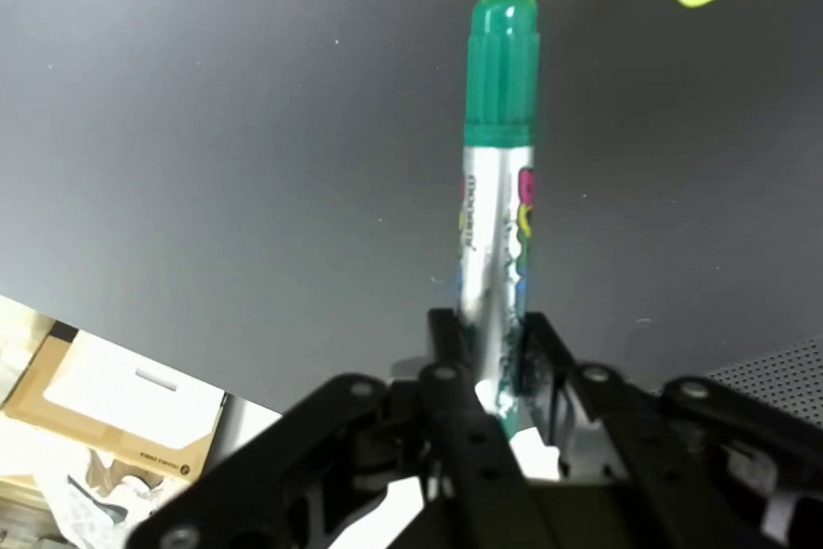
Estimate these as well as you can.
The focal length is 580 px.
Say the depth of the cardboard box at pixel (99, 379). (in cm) 151.7
